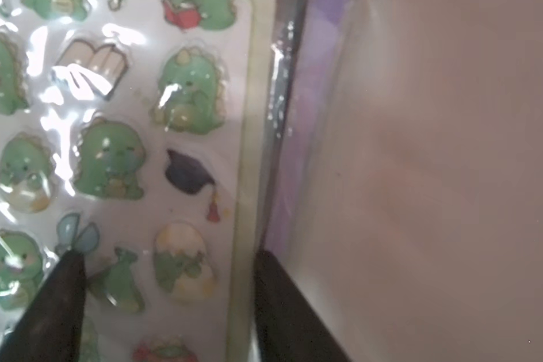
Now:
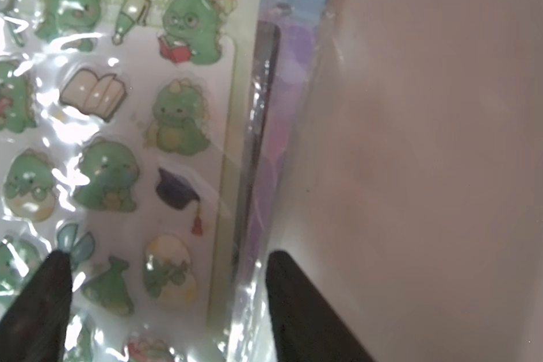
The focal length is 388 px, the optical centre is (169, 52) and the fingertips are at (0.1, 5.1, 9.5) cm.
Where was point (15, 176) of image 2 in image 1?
[7, 163]
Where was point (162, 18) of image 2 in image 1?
out of view
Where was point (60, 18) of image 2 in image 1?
out of view
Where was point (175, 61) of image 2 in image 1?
[182, 26]
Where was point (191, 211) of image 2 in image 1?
[206, 196]
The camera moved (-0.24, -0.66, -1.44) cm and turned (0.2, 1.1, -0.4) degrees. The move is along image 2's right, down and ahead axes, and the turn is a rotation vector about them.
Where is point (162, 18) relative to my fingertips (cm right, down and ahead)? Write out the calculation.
Same point in image 1: out of view, so can't triangulate
Estimated depth ≈ 10.7 cm
Right of the camera = (x − centre x) × depth / focal length = (162 − 169) × 10.7 / 388 = -0.2 cm
Down from the camera = (y − centre y) × depth / focal length = (18 − 52) × 10.7 / 388 = -0.9 cm
Offset = (right, down, depth) − fingertips = (-0.2, -0.9, 10.7) − (0.1, 5.1, 9.5) = (-0.3, -6.0, 1.2) cm
Between the fingers? no
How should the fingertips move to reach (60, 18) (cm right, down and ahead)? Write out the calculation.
Same point in image 1: out of view, so can't triangulate
Estimated depth ≈ 10.5 cm
Right of the camera = (x − centre x) × depth / focal length = (60 − 169) × 10.5 / 388 = -2.9 cm
Down from the camera = (y − centre y) × depth / focal length = (18 − 52) × 10.5 / 388 = -0.9 cm
Offset = (right, down, depth) − fingertips = (-2.9, -0.9, 10.5) − (0.1, 5.1, 9.5) = (-3.0, -6.0, 1.0) cm
Between the fingers? no
